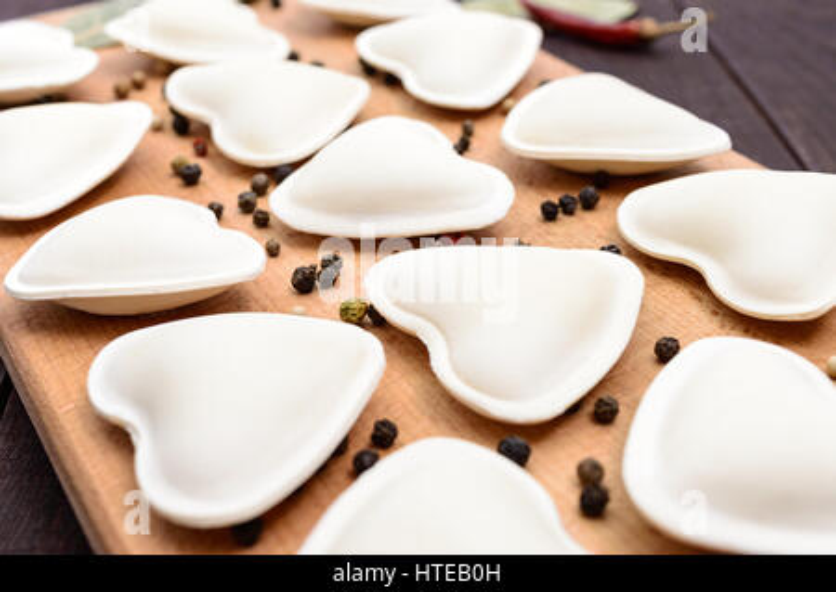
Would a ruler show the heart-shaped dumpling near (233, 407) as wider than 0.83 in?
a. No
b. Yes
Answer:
b.
